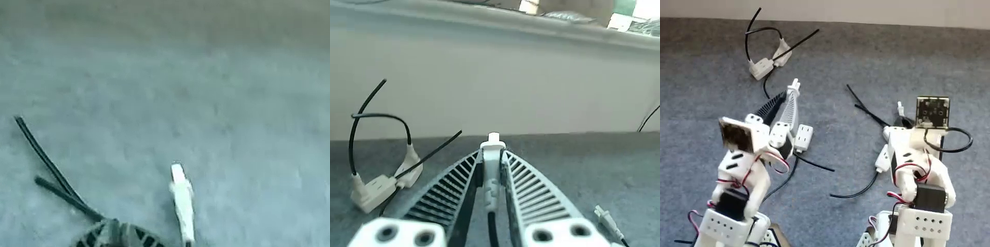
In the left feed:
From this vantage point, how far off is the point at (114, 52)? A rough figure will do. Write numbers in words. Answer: fourteen inches
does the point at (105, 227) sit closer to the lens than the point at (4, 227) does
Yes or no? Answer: yes
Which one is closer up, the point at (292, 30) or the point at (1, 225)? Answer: the point at (1, 225)
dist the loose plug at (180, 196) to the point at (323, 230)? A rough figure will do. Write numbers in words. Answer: four inches
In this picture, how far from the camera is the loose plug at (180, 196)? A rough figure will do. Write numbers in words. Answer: eleven inches
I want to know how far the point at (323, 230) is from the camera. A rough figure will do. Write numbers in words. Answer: eleven inches
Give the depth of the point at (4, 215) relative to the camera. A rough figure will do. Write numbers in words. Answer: ten inches
